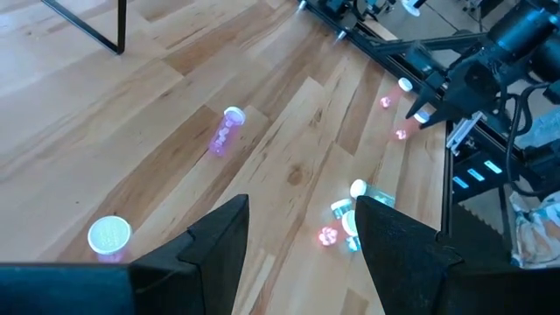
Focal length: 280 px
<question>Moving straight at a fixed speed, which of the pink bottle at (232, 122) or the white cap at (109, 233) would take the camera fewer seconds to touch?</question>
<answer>The white cap</answer>
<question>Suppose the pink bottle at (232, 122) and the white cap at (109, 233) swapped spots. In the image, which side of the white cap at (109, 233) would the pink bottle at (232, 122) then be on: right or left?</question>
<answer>Left</answer>
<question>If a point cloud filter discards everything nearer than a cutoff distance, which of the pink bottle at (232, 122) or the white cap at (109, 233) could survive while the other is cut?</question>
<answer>The pink bottle</answer>
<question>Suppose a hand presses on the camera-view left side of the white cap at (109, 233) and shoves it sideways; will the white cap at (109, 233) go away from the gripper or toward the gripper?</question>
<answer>Toward the gripper</answer>
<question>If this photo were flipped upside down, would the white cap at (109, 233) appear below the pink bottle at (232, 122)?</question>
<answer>No</answer>
